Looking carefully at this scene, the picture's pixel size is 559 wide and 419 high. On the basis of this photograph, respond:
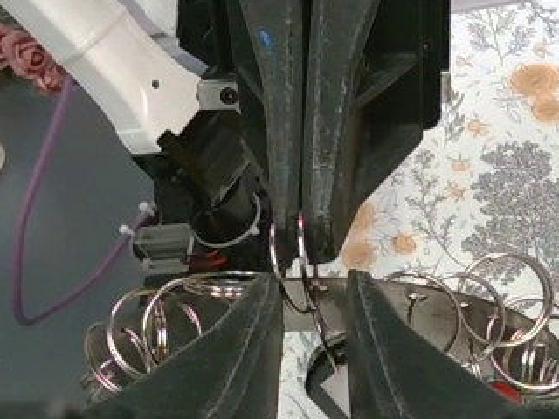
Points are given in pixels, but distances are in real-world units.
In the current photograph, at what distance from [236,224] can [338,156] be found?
446 mm

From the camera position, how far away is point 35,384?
0.599 metres

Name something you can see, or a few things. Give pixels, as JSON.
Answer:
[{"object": "keyring", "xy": [428, 290]}]

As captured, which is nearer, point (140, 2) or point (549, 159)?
point (140, 2)

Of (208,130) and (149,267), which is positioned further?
(149,267)

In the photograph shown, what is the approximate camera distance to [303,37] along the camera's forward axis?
0.158 metres

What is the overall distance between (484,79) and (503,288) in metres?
0.233

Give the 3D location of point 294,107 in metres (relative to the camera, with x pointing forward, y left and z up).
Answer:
(0.150, -0.003, 0.022)

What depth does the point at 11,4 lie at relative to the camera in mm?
448

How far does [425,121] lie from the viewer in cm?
20.6

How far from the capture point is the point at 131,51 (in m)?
0.480

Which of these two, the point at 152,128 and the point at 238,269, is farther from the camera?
the point at 238,269

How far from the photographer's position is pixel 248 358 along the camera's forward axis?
95 millimetres

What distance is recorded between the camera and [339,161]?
0.145m

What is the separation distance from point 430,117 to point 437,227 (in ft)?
1.228

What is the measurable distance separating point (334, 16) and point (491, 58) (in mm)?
560

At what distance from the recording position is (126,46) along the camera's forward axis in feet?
1.565

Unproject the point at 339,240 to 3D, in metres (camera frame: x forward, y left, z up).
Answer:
(0.148, -0.013, -0.007)
